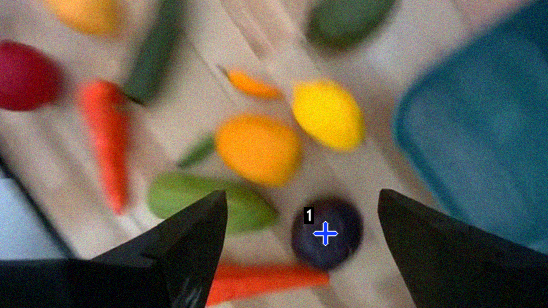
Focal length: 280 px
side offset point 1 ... Right: 0.03 metres
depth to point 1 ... 0.22 metres
